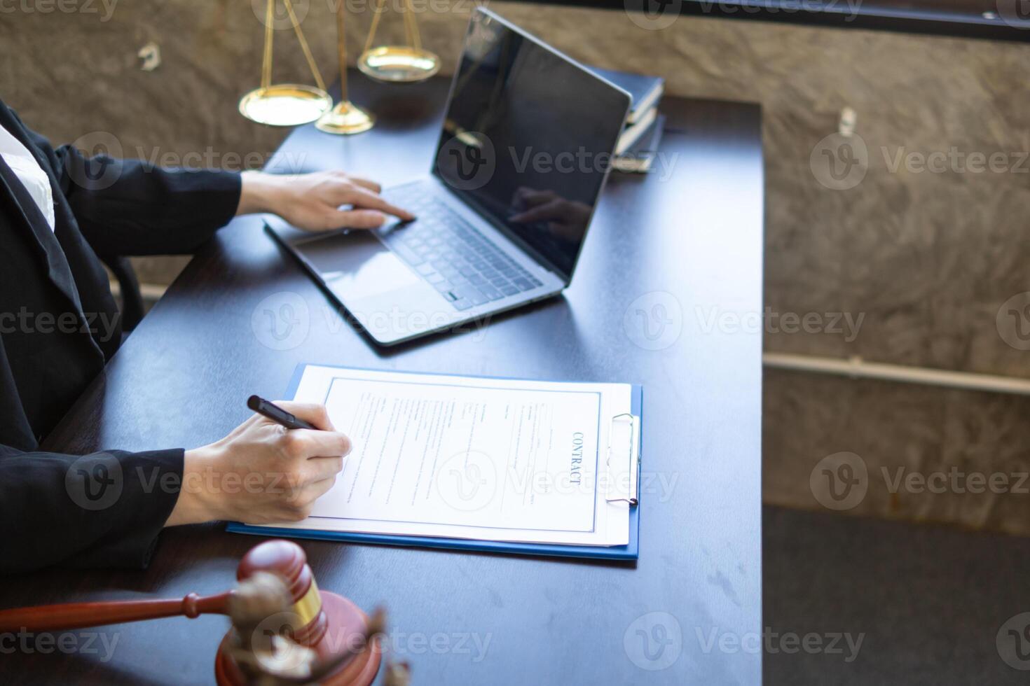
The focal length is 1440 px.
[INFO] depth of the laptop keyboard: 1.4 m
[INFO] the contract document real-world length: 0.3 m
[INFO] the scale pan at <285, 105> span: 0.1 m
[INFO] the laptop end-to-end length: 0.3 m
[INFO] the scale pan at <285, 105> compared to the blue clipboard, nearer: The blue clipboard
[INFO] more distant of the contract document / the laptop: The laptop
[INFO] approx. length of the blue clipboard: 0.3 m
